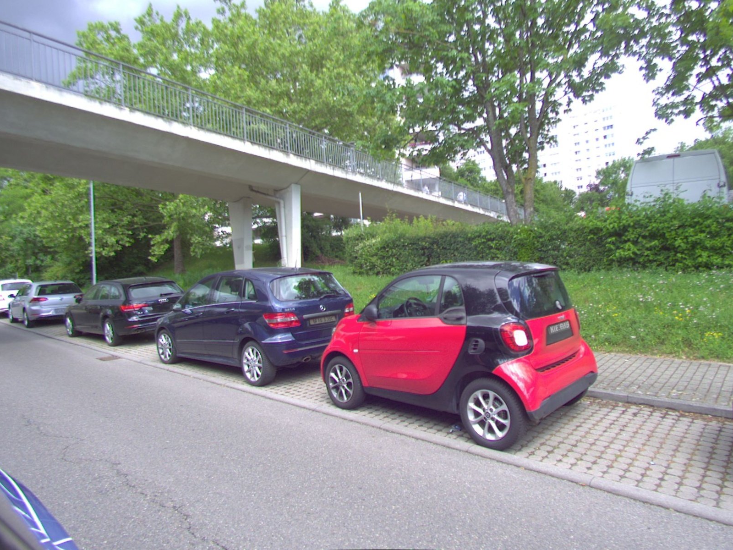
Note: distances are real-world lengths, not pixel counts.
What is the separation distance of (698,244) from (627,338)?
3.35 m

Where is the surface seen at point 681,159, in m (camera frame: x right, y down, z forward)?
(6.98, -2.49, 9.81)

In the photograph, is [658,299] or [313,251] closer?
[658,299]

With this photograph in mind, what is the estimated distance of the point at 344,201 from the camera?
21.7 meters

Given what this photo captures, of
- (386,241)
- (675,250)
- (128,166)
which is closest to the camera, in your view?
(675,250)

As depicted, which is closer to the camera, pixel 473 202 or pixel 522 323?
pixel 522 323

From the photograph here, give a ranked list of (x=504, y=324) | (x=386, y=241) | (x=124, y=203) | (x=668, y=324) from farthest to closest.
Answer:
(x=124, y=203), (x=386, y=241), (x=668, y=324), (x=504, y=324)

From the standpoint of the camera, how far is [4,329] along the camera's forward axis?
15522 millimetres

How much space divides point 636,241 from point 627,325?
2.92 meters

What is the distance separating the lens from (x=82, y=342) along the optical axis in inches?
445

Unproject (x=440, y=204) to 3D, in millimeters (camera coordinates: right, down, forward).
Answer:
(4366, -4065, 26863)

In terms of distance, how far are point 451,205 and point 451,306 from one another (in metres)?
24.4

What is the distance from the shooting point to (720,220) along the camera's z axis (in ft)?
26.7

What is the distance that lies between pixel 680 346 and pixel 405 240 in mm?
7261

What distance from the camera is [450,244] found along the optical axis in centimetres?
1152

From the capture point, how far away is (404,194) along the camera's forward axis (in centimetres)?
2358

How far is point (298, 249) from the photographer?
60.6 ft

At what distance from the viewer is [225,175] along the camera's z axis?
16095 mm

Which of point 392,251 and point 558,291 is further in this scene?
point 392,251

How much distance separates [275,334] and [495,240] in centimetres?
650

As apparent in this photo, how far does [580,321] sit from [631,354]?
2769 millimetres

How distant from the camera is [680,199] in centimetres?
972

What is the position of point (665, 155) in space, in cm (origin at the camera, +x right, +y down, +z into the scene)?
(674, -263, 1000)
